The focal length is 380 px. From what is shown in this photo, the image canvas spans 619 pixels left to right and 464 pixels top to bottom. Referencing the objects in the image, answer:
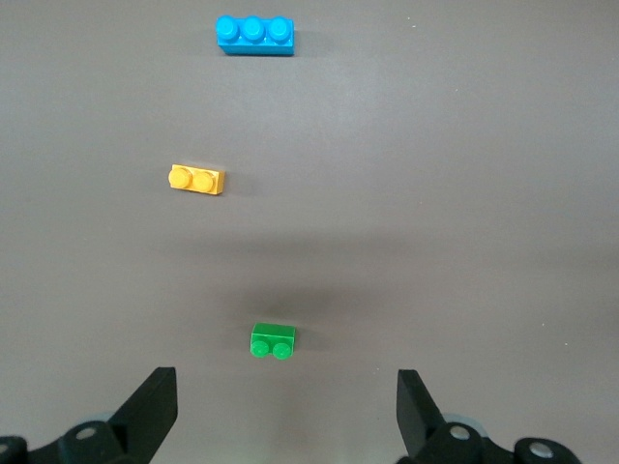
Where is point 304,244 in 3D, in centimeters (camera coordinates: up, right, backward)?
(-1.2, -1.2, -56.0)

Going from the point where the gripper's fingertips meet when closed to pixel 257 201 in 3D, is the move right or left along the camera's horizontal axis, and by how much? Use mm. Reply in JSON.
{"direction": "left", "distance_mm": 69}

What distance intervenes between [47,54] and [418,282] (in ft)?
2.006

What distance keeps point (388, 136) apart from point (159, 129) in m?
0.322

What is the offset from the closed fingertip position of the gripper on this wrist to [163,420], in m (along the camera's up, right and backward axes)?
(-0.006, -0.044, 0.027)

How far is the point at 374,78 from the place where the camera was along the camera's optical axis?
509 mm

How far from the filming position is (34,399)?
2.028 feet

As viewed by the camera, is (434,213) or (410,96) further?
(434,213)

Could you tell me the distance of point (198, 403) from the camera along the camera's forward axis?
62.1 cm

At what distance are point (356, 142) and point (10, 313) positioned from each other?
597mm

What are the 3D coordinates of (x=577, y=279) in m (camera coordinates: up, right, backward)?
(-0.067, 0.409, -0.572)

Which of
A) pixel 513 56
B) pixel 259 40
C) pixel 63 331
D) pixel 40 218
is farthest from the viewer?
pixel 63 331

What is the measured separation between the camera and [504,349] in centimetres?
59.8

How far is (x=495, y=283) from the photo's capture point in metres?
0.573

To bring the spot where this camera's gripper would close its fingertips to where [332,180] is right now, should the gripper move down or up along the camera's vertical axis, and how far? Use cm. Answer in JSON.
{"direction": "up", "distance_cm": 14.3}

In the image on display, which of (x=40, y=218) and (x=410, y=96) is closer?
(x=410, y=96)

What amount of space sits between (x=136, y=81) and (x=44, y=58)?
0.412 feet

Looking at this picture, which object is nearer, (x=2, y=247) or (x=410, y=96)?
(x=410, y=96)

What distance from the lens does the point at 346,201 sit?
0.546 meters

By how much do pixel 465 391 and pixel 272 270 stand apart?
37.7 cm

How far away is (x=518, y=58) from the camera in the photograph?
19.78 inches

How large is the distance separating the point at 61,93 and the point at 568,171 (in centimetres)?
72.3

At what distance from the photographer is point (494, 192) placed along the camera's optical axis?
1.780ft

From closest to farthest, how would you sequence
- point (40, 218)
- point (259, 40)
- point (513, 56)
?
point (259, 40), point (513, 56), point (40, 218)

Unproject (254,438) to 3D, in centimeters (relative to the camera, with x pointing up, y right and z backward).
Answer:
(-34.6, -9.9, -63.7)

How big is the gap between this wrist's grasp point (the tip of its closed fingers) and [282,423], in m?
0.532

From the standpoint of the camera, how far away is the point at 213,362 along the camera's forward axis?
604mm
